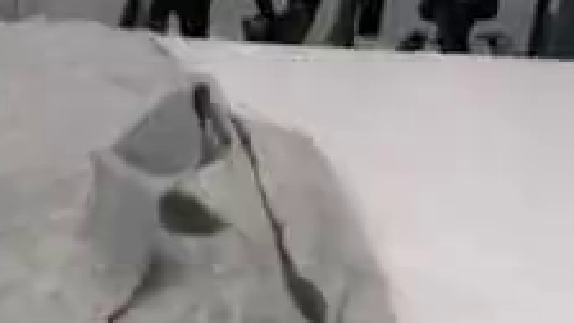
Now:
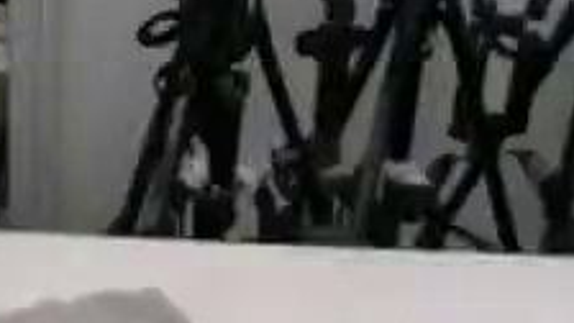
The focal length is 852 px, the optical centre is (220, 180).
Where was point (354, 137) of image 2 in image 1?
[327, 9]
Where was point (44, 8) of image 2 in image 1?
out of view
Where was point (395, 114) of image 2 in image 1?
out of view
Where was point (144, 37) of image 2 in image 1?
out of view
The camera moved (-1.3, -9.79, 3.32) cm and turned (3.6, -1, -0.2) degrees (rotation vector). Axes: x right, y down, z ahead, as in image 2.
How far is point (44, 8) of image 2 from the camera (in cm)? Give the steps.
In image 1: out of view, so can't triangulate
Depth by eye ≈ 133.5 cm
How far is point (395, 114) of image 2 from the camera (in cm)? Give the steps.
In image 1: out of view, so can't triangulate
Depth by eye ≈ 111.4 cm
